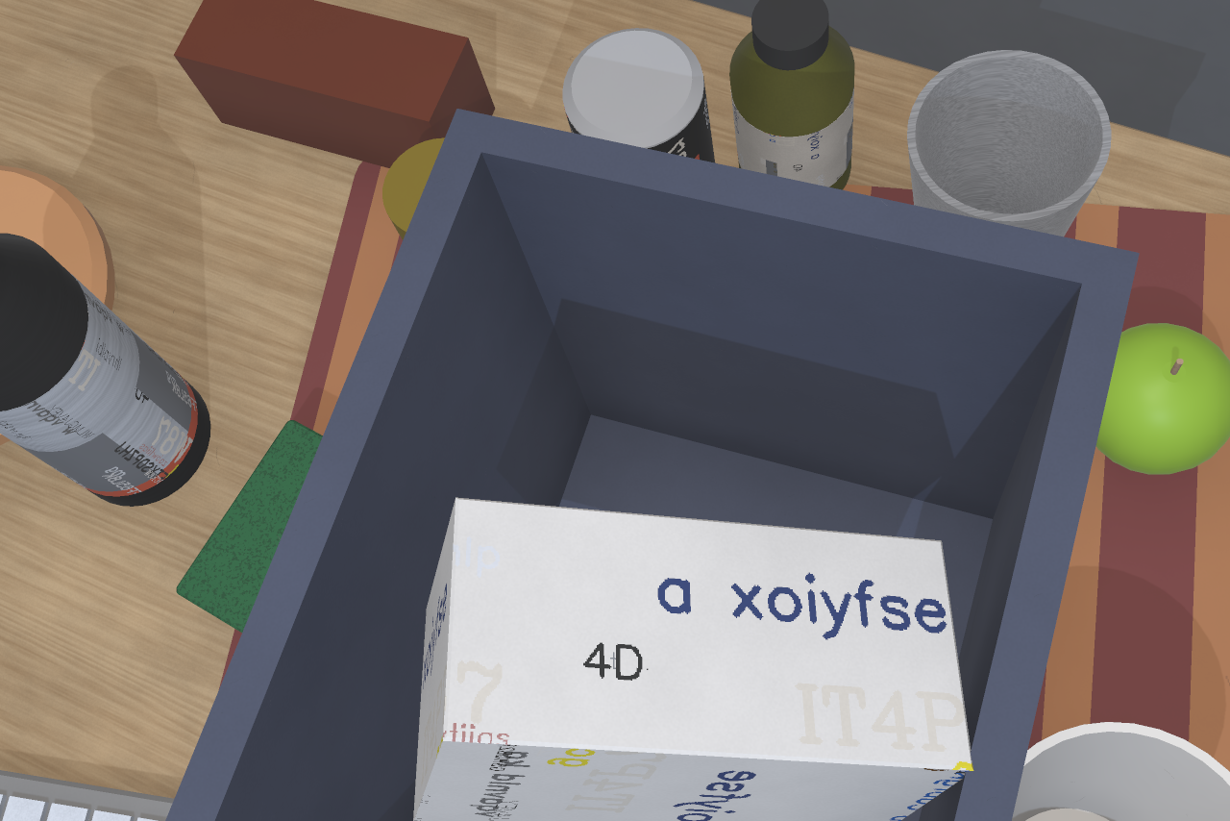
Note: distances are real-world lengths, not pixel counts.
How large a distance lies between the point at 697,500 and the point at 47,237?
33.6 centimetres

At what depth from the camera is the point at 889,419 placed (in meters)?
0.517

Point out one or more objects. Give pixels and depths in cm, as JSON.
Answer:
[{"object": "block", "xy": [331, 75], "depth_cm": 64.1}, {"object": "cup", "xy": [1008, 140], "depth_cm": 58.7}]

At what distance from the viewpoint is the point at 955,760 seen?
34.1 centimetres

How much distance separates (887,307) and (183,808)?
0.244 m

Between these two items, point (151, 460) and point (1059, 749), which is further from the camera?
point (151, 460)

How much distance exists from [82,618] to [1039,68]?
0.461 meters

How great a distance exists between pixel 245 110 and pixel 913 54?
646 mm

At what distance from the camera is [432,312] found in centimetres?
41.8

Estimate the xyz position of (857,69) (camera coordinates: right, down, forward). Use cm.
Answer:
(11.5, -16.1, 67.4)

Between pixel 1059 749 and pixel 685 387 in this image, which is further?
pixel 685 387

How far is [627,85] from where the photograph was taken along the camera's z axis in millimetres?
527

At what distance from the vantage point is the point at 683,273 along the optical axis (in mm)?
457

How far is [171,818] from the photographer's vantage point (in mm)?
363

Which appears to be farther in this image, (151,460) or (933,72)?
(933,72)

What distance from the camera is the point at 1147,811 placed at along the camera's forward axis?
0.503 meters

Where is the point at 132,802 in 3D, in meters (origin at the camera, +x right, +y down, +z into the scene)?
(-0.195, 0.158, 0.577)

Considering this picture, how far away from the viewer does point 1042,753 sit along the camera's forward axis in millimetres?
454
